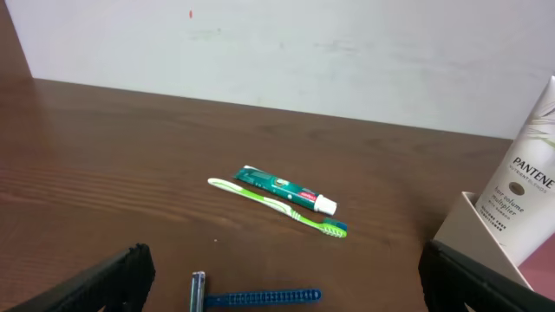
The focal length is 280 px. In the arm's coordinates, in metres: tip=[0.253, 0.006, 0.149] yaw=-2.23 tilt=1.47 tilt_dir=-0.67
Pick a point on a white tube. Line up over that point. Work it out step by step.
White tube: at (525, 187)
Where the gripper would land: below the image
Error right in the image: about 0.208 m
Error up in the image: about 0.118 m
Image right, in the arm's axes = (cos(yaw), sin(yaw)) = (cos(-2.23), sin(-2.23)) = (-0.612, -0.790)
Image up, in the arm's axes = (-sin(yaw), cos(yaw)) = (0.790, -0.612)
Move = error right * image right + error up * image up = 0.208 * (-0.612, -0.790) + 0.118 * (0.790, -0.612) = (-0.034, -0.237) m
Target = tip + move = (0.253, 0.006) + (-0.034, -0.237) = (0.219, -0.231) m
Length of the move = sqrt((-0.034)^2 + (-0.237)^2) = 0.239 m
Lined up already (within 0.02 m)? 0.239 >= 0.02, so no
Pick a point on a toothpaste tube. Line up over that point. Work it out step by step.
Toothpaste tube: at (286, 190)
Where the gripper would land: below the image
Error right in the image: about 0.028 m
Error up in the image: about 0.218 m
Image right, in the arm's axes = (cos(yaw), sin(yaw)) = (cos(-2.23), sin(-2.23)) = (-0.612, -0.790)
Image up, in the arm's axes = (-sin(yaw), cos(yaw)) = (0.790, -0.612)
Move = error right * image right + error up * image up = 0.028 * (-0.612, -0.790) + 0.218 * (0.790, -0.612) = (0.155, -0.156) m
Target = tip + move = (0.253, 0.006) + (0.155, -0.156) = (0.408, -0.150) m
Length of the move = sqrt(0.155^2 + (-0.156)^2) = 0.220 m
Lined up already (within 0.02 m)? 0.220 >= 0.02, so no
